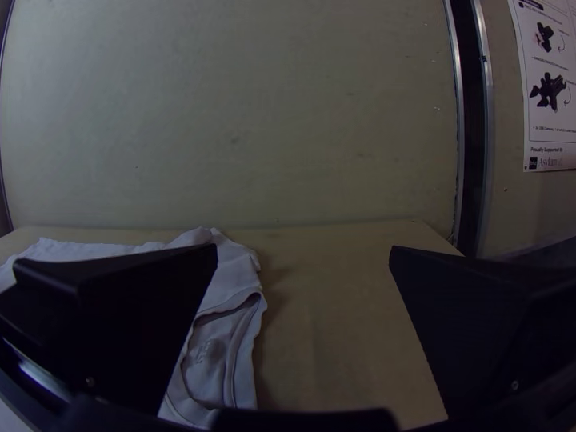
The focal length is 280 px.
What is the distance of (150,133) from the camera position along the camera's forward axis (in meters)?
0.544

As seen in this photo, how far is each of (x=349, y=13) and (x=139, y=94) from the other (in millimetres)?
499

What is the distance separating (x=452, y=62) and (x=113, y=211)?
89.4 centimetres

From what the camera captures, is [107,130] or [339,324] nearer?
[339,324]

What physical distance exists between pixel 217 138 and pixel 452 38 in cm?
57.4

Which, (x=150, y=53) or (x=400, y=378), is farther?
(x=150, y=53)

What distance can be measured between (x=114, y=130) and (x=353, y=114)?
0.554 meters

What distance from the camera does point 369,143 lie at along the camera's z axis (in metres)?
0.528

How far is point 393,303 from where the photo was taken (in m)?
0.299

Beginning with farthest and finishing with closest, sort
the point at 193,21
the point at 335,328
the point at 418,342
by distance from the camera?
the point at 193,21 → the point at 335,328 → the point at 418,342

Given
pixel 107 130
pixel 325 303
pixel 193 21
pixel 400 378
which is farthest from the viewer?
pixel 107 130

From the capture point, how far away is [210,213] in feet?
1.931

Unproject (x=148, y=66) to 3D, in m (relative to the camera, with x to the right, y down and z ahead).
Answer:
(-0.326, -0.328, 0.499)

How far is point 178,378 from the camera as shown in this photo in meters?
0.204

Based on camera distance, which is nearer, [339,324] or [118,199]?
[339,324]

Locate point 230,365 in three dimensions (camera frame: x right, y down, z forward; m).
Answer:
(-0.054, 0.139, 0.224)

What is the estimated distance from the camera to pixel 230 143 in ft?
1.781

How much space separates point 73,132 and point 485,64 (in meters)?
1.053

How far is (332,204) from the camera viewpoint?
568mm

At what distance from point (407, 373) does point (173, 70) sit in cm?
65.1

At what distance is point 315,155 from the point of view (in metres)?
0.541

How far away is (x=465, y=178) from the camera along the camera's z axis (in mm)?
531

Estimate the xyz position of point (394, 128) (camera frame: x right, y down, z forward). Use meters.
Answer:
(0.218, -0.177, 0.516)
